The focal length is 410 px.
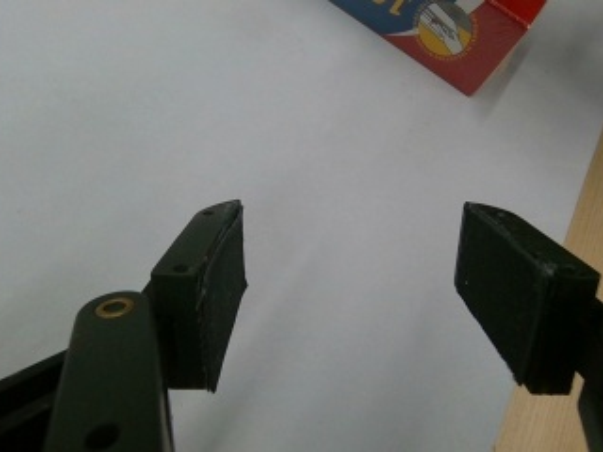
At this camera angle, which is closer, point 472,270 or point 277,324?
point 472,270

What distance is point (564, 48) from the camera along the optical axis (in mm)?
289

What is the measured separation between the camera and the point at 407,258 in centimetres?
19.6

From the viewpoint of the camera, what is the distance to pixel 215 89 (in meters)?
0.21

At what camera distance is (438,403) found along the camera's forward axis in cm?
17.2

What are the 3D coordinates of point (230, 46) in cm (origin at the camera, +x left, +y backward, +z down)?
(3.9, -22.6, -10.0)

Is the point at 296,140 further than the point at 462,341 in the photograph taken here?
Yes

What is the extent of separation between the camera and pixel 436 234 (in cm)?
20.5

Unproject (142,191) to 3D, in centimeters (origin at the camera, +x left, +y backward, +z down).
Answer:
(7.1, -18.3, -1.6)

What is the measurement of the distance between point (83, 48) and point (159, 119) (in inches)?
2.23

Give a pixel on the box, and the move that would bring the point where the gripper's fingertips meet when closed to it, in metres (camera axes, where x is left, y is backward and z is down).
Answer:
[449,29], offset (-0.072, -0.117, -0.119)

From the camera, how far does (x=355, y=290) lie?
0.18m

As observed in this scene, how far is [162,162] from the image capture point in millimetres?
190

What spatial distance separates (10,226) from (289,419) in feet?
0.45

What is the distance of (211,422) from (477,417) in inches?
4.40

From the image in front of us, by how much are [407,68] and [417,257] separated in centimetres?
12.2

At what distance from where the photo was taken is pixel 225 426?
15.3 cm

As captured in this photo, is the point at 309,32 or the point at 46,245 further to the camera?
the point at 309,32
